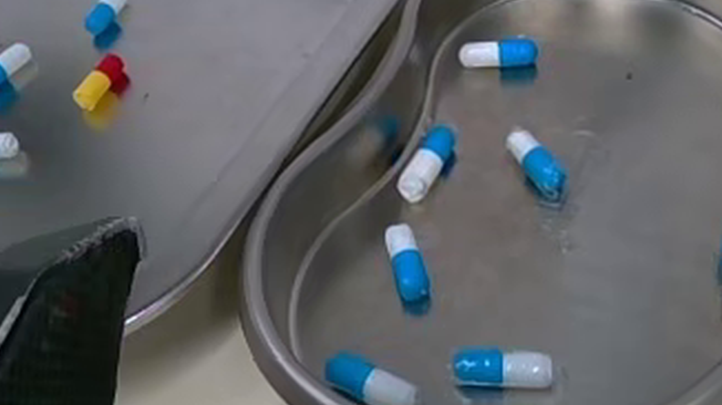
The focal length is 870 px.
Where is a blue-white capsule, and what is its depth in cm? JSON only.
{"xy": [481, 368], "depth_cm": 18.1}
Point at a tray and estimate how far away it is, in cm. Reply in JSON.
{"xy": [689, 98], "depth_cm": 22.9}
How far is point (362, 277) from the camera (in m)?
0.204
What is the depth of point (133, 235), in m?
0.102
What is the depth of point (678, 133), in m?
0.222
